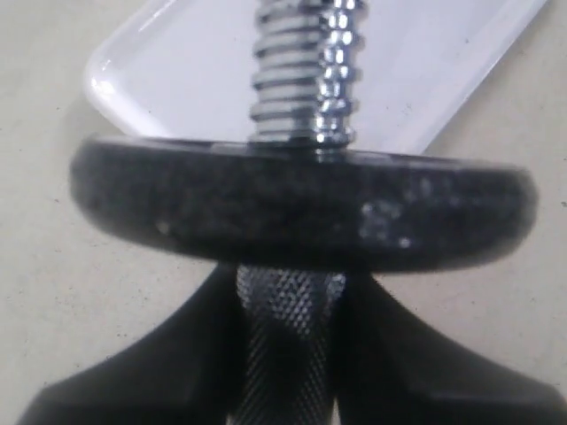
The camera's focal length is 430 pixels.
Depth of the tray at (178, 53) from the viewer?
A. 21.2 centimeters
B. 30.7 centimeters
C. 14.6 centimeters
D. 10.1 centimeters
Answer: B
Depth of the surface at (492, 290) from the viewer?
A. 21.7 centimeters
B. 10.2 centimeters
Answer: A
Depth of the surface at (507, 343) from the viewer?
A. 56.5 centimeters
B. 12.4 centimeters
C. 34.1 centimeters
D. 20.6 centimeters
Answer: D
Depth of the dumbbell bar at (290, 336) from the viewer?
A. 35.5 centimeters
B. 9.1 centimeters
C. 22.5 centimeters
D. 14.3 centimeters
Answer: B
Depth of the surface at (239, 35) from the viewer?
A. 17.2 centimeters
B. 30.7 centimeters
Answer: B
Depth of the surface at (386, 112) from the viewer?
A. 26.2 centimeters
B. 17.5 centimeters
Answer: A
